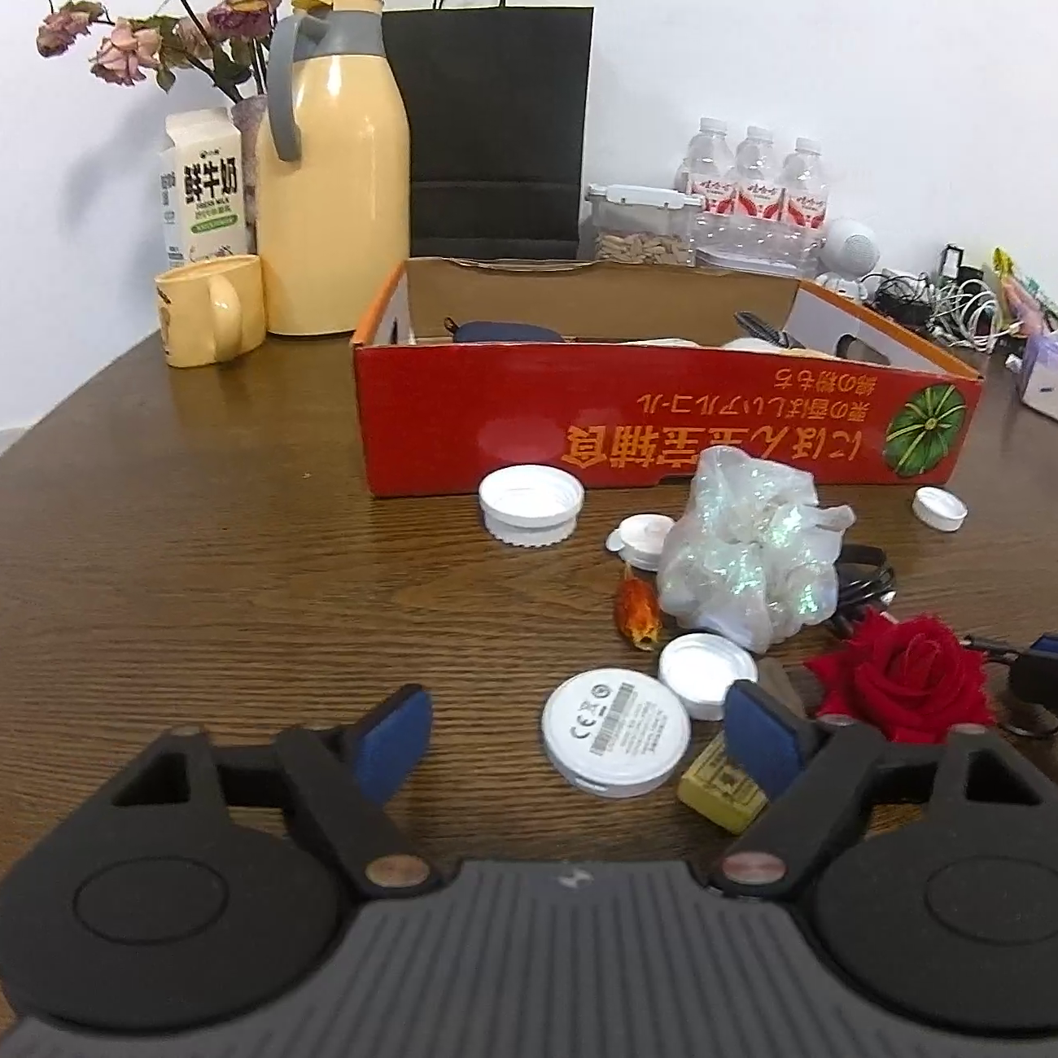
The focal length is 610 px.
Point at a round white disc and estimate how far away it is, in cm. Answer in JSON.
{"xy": [618, 729], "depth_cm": 15.9}
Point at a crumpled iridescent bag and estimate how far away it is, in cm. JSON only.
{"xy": [749, 554], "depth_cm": 17.1}
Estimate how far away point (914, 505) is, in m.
0.287
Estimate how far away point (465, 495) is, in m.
0.265
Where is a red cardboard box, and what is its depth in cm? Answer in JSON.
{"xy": [663, 425], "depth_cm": 26.0}
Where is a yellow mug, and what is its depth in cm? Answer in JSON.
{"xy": [207, 309], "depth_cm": 37.7}
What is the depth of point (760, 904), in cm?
5.3
